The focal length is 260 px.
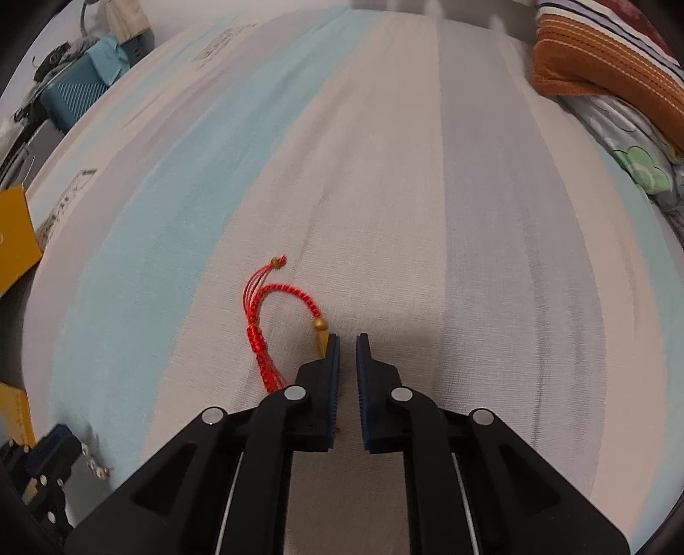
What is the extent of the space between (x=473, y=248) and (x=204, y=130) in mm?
291

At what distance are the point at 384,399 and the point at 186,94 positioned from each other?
1.622 ft

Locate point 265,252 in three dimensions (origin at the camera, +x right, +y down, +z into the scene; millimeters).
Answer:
(-51, -16, 156)

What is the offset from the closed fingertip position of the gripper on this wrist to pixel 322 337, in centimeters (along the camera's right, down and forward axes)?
(-1.5, -0.6, 0.3)

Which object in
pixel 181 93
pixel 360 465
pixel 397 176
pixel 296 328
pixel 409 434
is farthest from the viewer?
pixel 181 93

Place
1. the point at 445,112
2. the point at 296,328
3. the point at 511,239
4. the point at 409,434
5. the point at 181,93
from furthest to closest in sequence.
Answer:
the point at 181,93, the point at 445,112, the point at 511,239, the point at 296,328, the point at 409,434

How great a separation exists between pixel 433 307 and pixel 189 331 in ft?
0.47

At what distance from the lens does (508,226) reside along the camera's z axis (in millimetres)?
166

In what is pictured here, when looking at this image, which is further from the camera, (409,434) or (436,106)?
(436,106)

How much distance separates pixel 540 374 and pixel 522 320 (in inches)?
1.42

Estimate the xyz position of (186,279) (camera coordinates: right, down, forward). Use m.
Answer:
(-0.105, 0.001, 0.148)

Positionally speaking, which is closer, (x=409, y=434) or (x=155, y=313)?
(x=409, y=434)

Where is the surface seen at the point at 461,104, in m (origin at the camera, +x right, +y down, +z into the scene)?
(0.136, -0.209, 0.246)

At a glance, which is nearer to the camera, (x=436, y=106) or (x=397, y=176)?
(x=397, y=176)

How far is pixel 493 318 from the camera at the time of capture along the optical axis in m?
0.14

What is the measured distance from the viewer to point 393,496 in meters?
0.09

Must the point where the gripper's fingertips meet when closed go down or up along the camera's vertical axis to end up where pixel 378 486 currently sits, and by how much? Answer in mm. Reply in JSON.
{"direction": "down", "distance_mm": 62}

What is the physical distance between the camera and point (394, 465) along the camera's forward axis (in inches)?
3.95

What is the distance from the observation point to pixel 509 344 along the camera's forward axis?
12.8 cm

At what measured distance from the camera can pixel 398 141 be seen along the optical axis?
20.6 cm

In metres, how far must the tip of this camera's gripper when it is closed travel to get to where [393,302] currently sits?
0.04

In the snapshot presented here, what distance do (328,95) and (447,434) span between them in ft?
1.04

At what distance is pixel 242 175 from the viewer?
18.9 cm

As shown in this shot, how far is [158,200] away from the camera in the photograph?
0.599 ft

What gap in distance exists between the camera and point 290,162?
19.4cm

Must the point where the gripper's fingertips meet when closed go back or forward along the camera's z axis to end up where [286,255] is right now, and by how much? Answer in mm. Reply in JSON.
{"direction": "forward", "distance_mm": 26}

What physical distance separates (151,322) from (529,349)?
0.24 metres
